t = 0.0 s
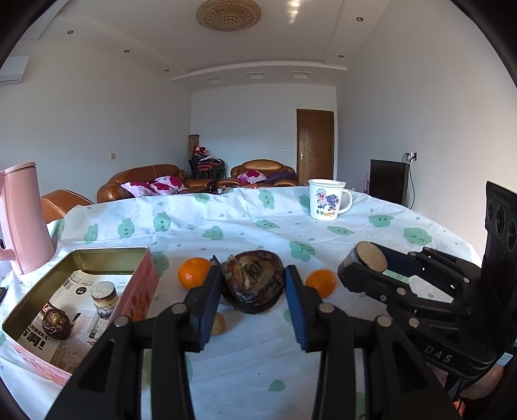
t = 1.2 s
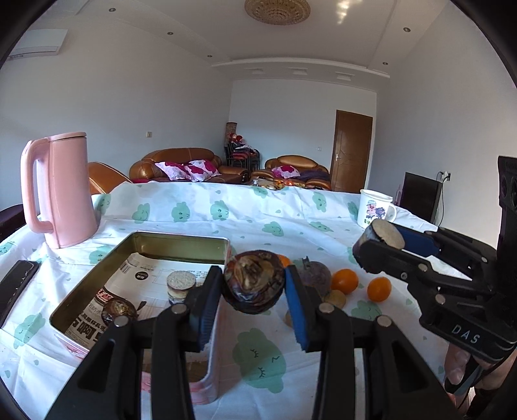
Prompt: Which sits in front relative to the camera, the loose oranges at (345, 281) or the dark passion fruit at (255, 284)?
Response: dark passion fruit

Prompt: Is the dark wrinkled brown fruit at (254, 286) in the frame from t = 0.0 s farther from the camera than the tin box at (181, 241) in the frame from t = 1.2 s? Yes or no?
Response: No

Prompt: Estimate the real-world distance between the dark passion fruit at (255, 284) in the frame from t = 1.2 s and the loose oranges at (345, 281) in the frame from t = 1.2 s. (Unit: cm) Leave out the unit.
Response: 17.8

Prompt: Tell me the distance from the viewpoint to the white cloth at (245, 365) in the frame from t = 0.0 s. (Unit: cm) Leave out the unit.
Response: 13.0

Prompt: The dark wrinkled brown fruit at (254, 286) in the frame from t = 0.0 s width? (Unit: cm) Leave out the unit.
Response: 3.5

